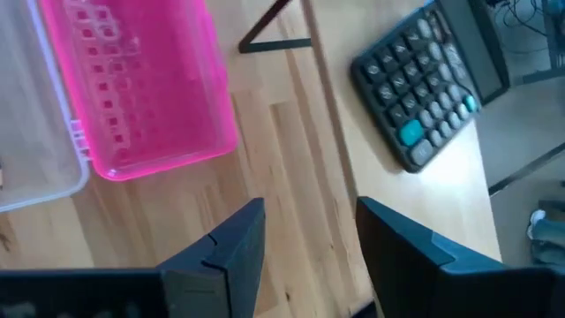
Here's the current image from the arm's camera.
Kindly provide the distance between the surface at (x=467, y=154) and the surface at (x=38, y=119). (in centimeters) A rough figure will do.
approximately 43 cm
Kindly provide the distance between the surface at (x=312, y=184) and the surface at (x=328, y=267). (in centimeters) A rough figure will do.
approximately 12 cm
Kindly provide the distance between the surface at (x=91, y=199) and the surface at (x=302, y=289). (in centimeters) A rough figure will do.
approximately 27 cm
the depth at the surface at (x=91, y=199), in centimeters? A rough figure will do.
approximately 27 cm
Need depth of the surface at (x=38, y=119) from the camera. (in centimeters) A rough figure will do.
approximately 25 cm
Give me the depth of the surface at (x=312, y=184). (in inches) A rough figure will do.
approximately 15 in
